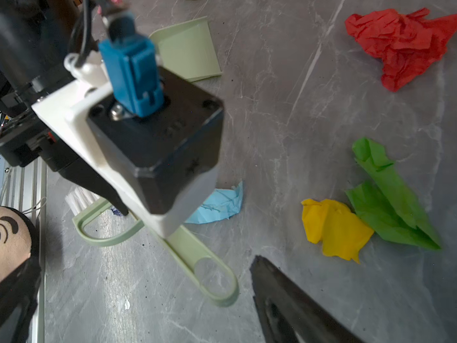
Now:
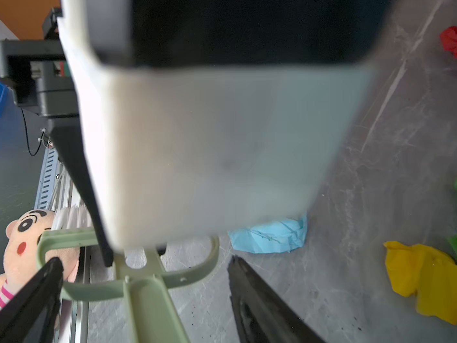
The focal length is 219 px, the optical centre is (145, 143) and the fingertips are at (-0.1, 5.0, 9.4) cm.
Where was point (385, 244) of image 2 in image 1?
[302, 202]
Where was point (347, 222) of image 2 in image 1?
[275, 187]
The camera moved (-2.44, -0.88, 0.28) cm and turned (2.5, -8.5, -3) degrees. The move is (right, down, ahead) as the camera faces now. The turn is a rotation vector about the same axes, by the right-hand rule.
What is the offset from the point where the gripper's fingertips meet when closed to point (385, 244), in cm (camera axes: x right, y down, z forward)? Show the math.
Same point in image 1: (302, 202)
Lens distortion: small
Corrected for the turn = (302, 202) rotated by (-2.5, 8.5, 3) degrees = (356, 231)
Shift in x = 356 - 385 = -29 px
Pixels from centre = 356 - 145 = 211 px
Depth = (focal length * move right - pixels from centre * move ahead) / shift = (219 * (-2.44) - 211 * 0.28) / (-29) = (-534.36 - 59.08) / (-29) = -593.44 / (-29) = 20.5 cm
Right of the camera ~ 22.6 cm
Down from the camera ~ 8.9 cm
Offset = (right, down, depth) - fingertips = (22.6, 8.9, 20.5) - (-0.1, 5.0, 9.4) = (22.7, 3.9, 11.1) cm
Is that point where the fingertips would close? no
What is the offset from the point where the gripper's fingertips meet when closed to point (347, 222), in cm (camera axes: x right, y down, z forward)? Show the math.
Same point in image 1: (275, 187)
Lens distortion: small
Corrected for the turn = (275, 187) rotated by (-2.5, 8.5, 3) degrees = (322, 211)
Shift in x = 322 - 347 = -25 px
Pixels from centre = 322 - 145 = 177 px
Depth = (focal length * move right - pixels from centre * move ahead) / shift = (219 * (-2.44) - 177 * 0.28) / (-25) = (-534.36 - 49.56) / (-25) = -583.92 / (-25) = 23.4 cm
Right of the camera ~ 21.8 cm
Down from the camera ~ 7.9 cm
Offset = (right, down, depth) - fingertips = (21.8, 7.9, 23.4) - (-0.1, 5.0, 9.4) = (21.9, 2.9, 14.0) cm
Is that point where the fingertips would close? no
